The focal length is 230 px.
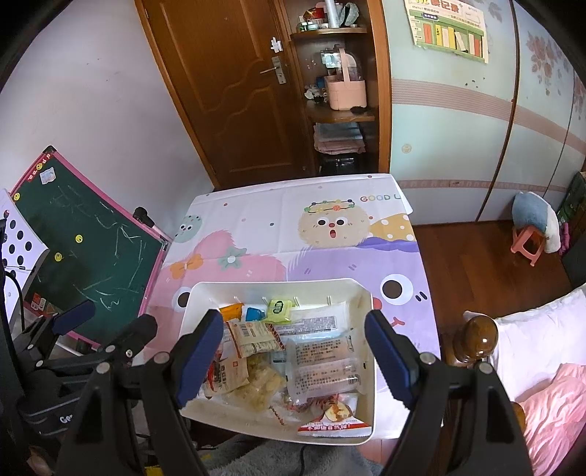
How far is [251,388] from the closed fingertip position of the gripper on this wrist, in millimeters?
234

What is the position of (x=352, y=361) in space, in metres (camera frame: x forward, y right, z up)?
(0.290, 0.084, -0.157)

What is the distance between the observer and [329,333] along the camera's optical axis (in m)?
0.35

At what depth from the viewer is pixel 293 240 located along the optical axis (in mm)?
521

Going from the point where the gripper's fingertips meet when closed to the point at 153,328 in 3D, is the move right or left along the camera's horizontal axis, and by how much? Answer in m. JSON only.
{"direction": "left", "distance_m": 0.100}

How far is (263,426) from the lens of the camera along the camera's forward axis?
0.897ft

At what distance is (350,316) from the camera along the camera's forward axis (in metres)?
0.38

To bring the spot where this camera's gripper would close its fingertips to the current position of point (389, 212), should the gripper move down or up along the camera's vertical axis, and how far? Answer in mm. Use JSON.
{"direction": "up", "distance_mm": 136}

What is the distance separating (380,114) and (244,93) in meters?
0.94

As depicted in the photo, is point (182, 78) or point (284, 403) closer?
point (284, 403)

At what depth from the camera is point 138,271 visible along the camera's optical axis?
0.69 m

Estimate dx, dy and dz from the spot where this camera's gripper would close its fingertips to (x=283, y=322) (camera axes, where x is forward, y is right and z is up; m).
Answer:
(0.230, -0.018, -0.080)

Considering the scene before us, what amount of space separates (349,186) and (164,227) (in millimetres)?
1153

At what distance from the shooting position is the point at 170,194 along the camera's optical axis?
1.29 metres

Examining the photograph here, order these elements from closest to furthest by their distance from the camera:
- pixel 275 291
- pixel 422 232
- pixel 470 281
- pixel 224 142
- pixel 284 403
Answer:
pixel 284 403 < pixel 275 291 < pixel 470 281 < pixel 422 232 < pixel 224 142

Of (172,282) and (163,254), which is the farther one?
(163,254)

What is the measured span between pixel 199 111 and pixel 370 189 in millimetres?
1417

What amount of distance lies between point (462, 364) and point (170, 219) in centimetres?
160.5

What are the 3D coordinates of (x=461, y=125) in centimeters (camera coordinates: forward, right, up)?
(70.2, 78.6, 59.4)

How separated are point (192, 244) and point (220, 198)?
0.19 metres

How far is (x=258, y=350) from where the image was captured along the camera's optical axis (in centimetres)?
31.5

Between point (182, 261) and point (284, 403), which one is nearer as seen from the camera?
point (284, 403)

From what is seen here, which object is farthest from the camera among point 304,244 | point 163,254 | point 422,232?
point 422,232

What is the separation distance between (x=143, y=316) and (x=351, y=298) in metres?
0.33

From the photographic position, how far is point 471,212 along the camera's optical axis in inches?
44.21

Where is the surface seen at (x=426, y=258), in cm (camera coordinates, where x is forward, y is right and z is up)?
(114.8, 77.6, -3.7)

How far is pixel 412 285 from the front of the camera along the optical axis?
393mm
